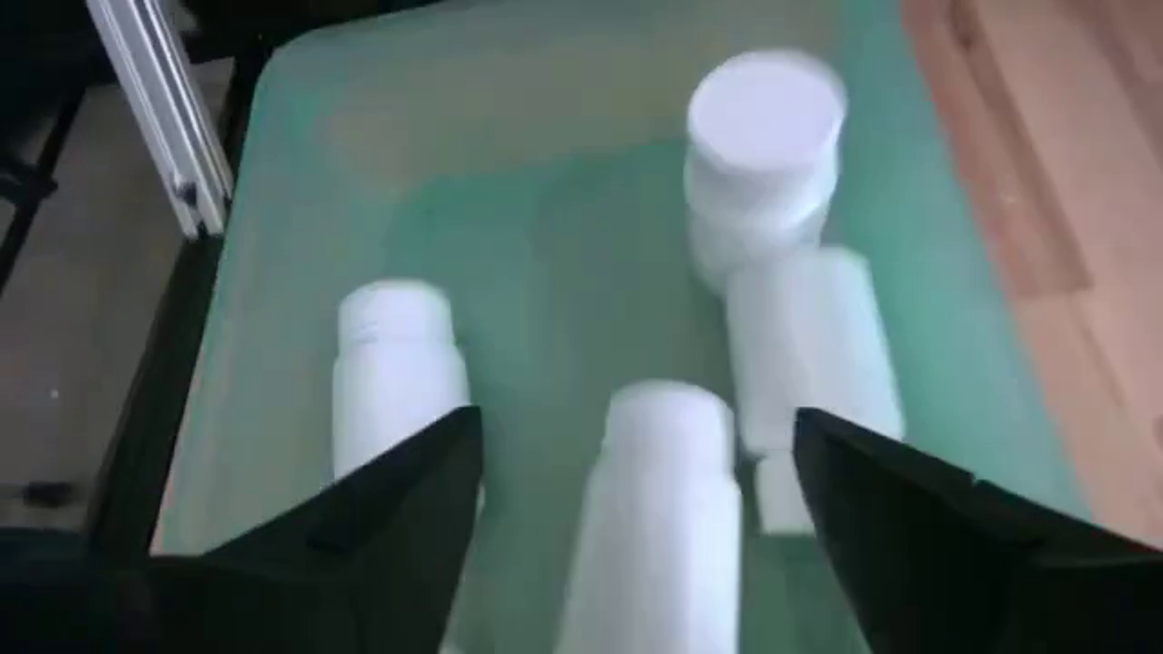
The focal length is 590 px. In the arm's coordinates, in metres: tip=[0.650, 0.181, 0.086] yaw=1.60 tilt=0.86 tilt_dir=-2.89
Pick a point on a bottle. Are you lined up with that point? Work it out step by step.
Bottle: at (402, 375)
Going straight down, the gripper lands at: (662, 451)
Gap right in the image ≈ -0.079 m
Gap up in the image ≈ 0.034 m
Image right, in the arm's axes = (cos(yaw), sin(yaw)) = (cos(1.60), sin(1.60)) = (-0.029, 1.000)
Image up, in the arm's axes = (-sin(yaw), cos(yaw)) = (-1.000, -0.029)
Move = gap right × image right + gap up × image up = -0.079 × (-0.029, 1.000) + 0.034 × (-1.000, -0.029) = (-0.032, -0.080) m
Target = tip + move = (0.650, 0.181) + (-0.032, -0.080) = (0.618, 0.101) m
Distance to move = √((-0.032)² + (-0.080)²) = 0.086 m
Lined up (within 0.02 m)? 0.086 ≥ 0.02, so no
